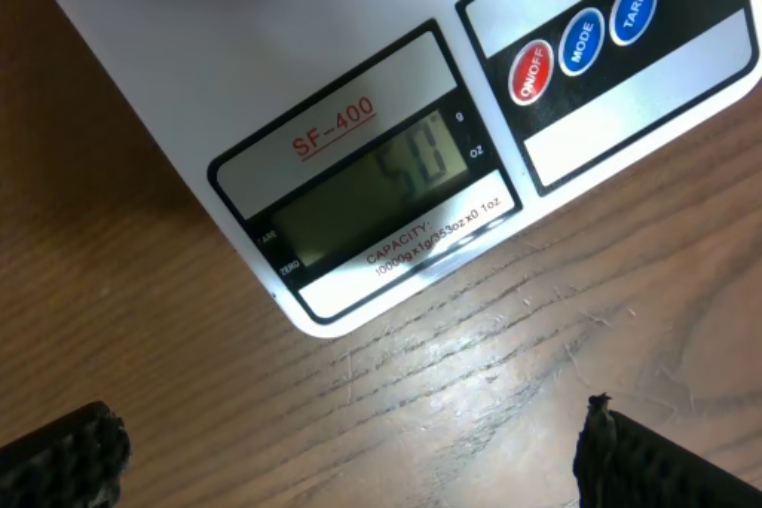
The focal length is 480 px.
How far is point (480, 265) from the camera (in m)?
0.157
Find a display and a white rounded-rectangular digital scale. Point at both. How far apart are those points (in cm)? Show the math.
Display: pixel (354, 205), depth: about 13.1 cm
White rounded-rectangular digital scale: pixel (379, 128), depth: about 12.4 cm
Offset in the image plane: about 2.0 cm
Depth offset = 13.1 - 12.4 = 0.7 cm
Total distance = sqrt(offset in the image plane^2 + depth offset^2) = sqrt(2.0^2 + 0.7^2) = 2.1 cm
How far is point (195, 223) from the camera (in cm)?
14.8
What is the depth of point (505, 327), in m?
0.164
